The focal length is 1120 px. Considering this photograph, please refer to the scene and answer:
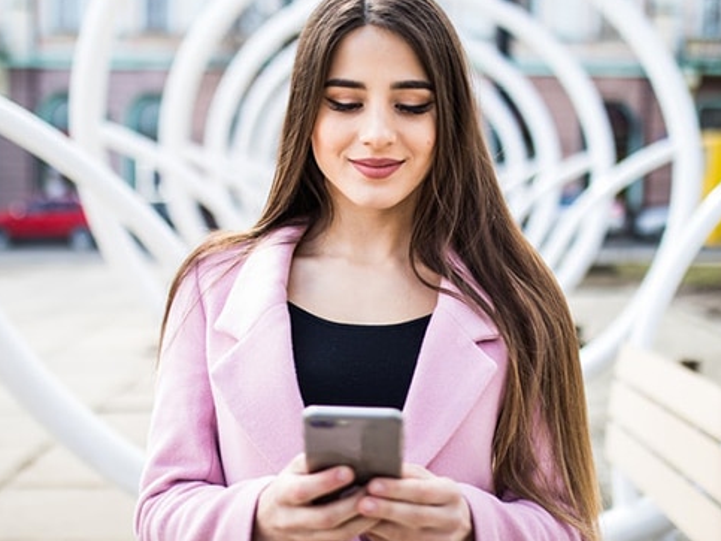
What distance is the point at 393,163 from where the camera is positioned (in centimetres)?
170

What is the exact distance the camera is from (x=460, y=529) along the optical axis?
144cm

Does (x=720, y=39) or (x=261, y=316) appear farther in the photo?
(x=720, y=39)

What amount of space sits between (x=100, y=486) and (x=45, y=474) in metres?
0.33

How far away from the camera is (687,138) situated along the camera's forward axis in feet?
16.6

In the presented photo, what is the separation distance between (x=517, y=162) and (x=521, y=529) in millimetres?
8477

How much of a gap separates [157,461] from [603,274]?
44.5 feet

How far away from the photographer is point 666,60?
4.99 m

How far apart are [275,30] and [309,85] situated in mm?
4873

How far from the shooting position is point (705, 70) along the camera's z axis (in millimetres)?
26907

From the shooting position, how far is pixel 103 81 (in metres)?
4.29

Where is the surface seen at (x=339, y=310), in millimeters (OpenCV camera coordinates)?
(-32, 61, 1733)

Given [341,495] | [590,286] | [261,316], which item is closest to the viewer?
[341,495]

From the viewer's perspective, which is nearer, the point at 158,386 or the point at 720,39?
the point at 158,386

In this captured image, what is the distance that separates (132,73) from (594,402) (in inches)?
887

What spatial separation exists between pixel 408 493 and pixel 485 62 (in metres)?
7.22

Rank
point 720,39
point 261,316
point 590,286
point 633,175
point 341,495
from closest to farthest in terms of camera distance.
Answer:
1. point 341,495
2. point 261,316
3. point 633,175
4. point 590,286
5. point 720,39

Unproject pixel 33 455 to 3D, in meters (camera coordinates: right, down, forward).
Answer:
(-1.42, 0.80, 4.87)

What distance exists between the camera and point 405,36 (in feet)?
5.48

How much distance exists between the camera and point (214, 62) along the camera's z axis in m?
26.3

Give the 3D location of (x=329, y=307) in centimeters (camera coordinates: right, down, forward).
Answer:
(-5, 6, 174)

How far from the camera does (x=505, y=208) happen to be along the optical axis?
1827 mm

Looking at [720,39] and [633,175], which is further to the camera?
[720,39]
